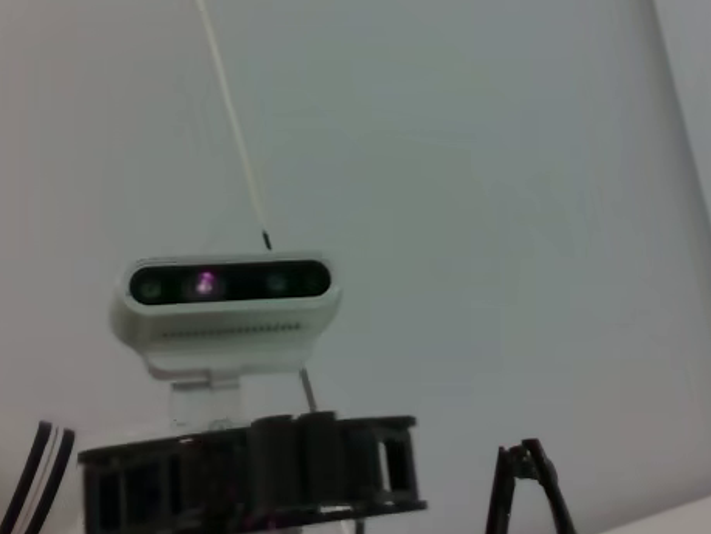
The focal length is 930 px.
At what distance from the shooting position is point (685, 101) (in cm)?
83.4

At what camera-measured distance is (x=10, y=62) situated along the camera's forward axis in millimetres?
757

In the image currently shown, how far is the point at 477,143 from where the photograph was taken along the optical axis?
2.685ft

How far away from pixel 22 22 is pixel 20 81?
4.7 centimetres

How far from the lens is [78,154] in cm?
76.9

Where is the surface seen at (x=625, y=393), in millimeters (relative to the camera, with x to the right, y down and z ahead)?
(244, 115, 850)

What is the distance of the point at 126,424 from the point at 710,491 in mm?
523

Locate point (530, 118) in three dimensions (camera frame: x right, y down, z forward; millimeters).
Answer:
(155, -132, 824)

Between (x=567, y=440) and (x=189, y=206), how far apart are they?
15.42 inches

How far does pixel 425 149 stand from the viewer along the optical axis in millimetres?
812

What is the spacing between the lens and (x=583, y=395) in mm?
845

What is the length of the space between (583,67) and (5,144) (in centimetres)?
49.3

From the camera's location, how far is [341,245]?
80.6 centimetres

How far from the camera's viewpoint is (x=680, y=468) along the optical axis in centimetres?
86.1

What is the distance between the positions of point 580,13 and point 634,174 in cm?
15.2

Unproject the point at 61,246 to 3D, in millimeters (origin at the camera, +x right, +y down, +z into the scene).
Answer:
(-238, -17, 772)

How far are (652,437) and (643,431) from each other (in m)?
0.011

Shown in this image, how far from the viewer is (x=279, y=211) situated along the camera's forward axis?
79.5 centimetres
